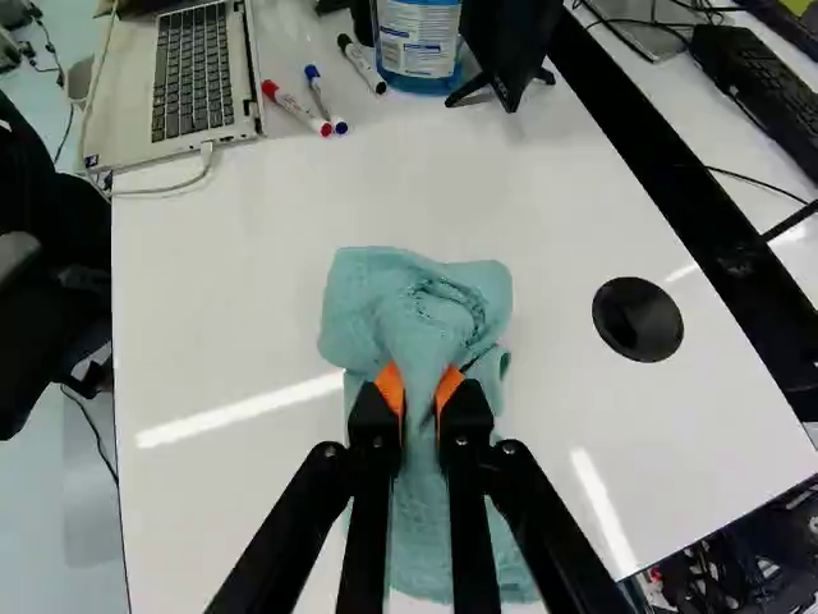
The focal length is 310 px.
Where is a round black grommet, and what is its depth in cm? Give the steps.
Pixel: (635, 319)
Edges: (603, 285), (672, 353)
Size in the image = √((672 - 603)² + (353 - 285)²) = 97 px
Actual size ≈ 9.1 cm
Depth = focal length × actual size / size in the image = 310 × 9.1 / 97 = 29.1 cm
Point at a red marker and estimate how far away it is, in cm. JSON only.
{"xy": [294, 105], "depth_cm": 37.7}
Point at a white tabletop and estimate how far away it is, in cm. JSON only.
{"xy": [230, 294], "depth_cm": 30.8}
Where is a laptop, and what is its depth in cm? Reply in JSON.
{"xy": [200, 77], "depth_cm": 39.3}
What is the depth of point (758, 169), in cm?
36.3
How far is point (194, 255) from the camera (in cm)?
32.2
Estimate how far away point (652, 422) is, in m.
0.275
